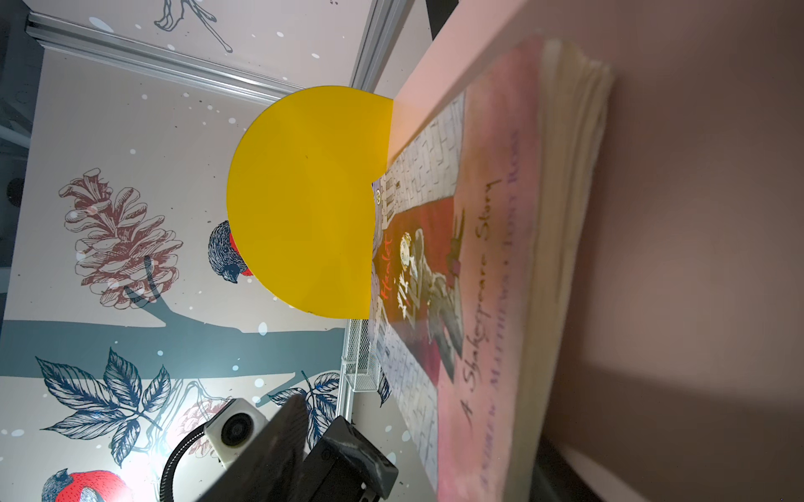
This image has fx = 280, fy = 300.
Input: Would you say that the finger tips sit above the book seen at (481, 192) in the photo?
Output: no
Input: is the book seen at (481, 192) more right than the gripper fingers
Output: yes
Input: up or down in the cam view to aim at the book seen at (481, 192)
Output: up
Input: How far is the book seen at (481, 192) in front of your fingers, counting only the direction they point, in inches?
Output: 1.0
